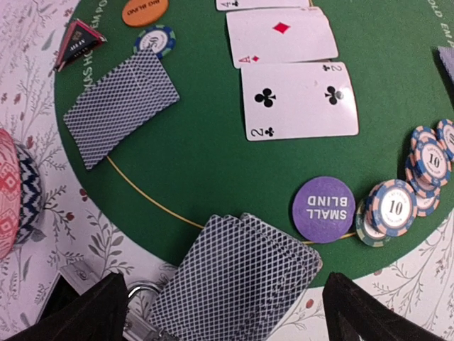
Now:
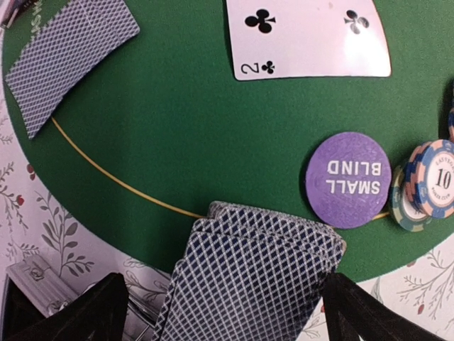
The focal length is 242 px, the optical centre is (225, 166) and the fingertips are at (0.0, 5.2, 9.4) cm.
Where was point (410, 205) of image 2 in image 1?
[370, 227]
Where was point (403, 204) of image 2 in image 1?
[364, 226]
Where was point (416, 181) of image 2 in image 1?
[372, 209]
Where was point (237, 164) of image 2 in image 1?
[246, 198]
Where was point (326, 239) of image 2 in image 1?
[300, 249]
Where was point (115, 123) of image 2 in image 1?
[160, 165]
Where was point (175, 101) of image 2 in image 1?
[205, 153]
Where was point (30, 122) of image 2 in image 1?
[88, 156]
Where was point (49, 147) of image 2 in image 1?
[103, 177]
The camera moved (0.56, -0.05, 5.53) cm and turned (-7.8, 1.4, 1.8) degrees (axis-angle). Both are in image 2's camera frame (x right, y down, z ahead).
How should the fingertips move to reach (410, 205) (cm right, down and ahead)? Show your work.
Match in image 1: (370, 227)
Lens distortion: too large to triangulate
Depth by eye: about 9.8 cm
Right of the camera: about 9.5 cm
Down from the camera: about 2.0 cm
Offset = (right, down, depth) - fingertips = (9.5, 2.0, 9.8) - (0.0, 5.2, 9.4) = (9.5, -3.2, 0.4) cm
If I closed now, would that point be between the fingertips? no
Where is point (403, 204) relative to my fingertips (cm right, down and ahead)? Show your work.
Match in image 1: (364, 226)
Lens distortion: too large to triangulate
Depth by eye: about 9.8 cm
Right of the camera: about 9.0 cm
Down from the camera: about 1.9 cm
Offset = (right, down, depth) - fingertips = (9.0, 1.9, 9.8) - (0.0, 5.2, 9.4) = (9.0, -3.3, 0.4) cm
If I closed now, would that point be between the fingertips? no
